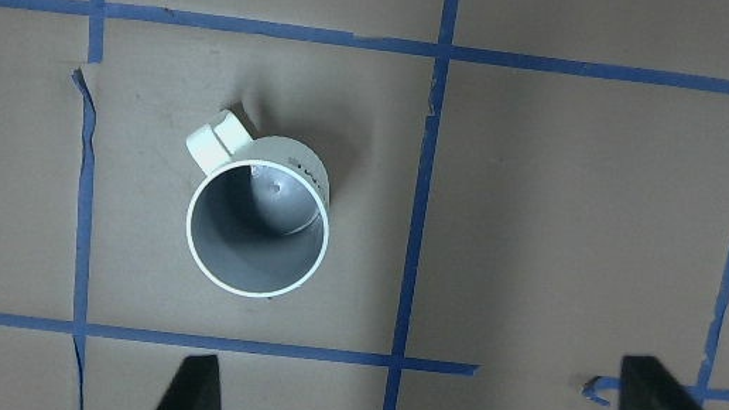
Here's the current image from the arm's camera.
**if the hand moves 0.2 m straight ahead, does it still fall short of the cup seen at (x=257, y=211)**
Yes

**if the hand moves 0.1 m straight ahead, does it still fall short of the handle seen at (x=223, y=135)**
Yes

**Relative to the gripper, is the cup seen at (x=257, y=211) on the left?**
Yes

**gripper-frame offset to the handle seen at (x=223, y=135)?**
It's 4.2 in to the left, 1.1 in up and 10.8 in forward in the gripper's frame.

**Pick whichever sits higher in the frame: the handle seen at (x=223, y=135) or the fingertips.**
In the frame, the handle seen at (x=223, y=135) appears higher than the fingertips.

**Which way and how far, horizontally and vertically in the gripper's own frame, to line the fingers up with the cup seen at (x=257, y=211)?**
To line the gripper up with the cup seen at (x=257, y=211) in its own frame, it should move 3.6 in to the left and 1.3 in down.

